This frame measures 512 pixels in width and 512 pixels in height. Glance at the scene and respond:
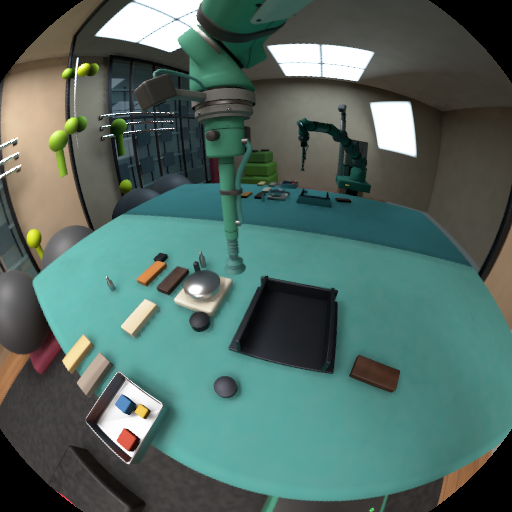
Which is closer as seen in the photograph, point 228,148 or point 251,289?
point 228,148

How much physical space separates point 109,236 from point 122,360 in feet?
2.713

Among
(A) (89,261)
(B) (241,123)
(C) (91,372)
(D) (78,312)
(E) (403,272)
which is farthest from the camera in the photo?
(A) (89,261)

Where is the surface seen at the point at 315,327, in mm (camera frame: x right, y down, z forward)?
(134, 161, 383)

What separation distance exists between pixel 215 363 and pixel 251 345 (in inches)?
3.29

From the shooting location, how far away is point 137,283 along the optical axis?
1.707 feet

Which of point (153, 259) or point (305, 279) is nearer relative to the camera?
point (305, 279)

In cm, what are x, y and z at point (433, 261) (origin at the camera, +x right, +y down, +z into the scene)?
(80.2, 2.5, 57.0)

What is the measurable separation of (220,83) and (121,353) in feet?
1.710

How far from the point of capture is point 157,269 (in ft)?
1.812

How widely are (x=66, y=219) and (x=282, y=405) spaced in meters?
2.719

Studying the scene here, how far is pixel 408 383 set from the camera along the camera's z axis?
23.2cm

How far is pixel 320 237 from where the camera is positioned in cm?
73.7

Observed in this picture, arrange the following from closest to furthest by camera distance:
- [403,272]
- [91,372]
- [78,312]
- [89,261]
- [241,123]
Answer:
1. [241,123]
2. [91,372]
3. [78,312]
4. [403,272]
5. [89,261]

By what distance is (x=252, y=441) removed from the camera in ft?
0.644

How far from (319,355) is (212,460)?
0.287 m

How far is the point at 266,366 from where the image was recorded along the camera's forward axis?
1.053 feet

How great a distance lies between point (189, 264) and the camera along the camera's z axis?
603 mm

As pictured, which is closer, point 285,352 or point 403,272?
point 285,352

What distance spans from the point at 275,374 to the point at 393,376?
24.6 centimetres

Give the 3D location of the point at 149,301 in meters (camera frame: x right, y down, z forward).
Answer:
(-0.288, 0.123, 0.437)

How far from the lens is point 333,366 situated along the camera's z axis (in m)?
0.300

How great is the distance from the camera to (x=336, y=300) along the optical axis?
17.94 inches
